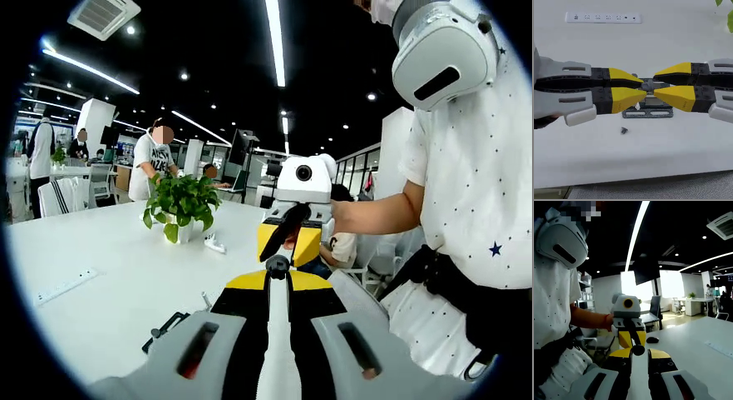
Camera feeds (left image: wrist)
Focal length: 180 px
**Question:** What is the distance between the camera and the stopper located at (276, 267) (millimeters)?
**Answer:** 120

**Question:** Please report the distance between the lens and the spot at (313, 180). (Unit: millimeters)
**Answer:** 236

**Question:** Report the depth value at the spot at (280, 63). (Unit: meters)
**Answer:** 1.832

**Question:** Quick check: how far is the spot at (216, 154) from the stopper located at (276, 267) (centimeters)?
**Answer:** 611.8

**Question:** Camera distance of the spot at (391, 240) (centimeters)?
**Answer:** 168.1

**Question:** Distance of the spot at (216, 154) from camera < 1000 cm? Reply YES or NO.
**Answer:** YES

